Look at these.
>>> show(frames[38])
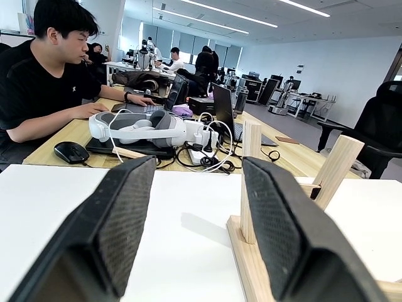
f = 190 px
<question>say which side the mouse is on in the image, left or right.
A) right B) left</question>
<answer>B)</answer>
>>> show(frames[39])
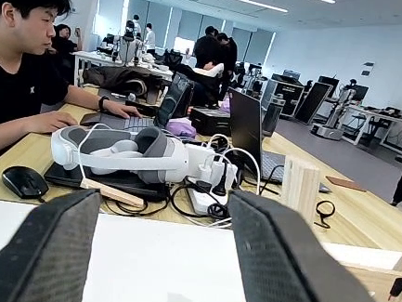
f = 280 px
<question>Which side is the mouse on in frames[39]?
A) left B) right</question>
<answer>A)</answer>
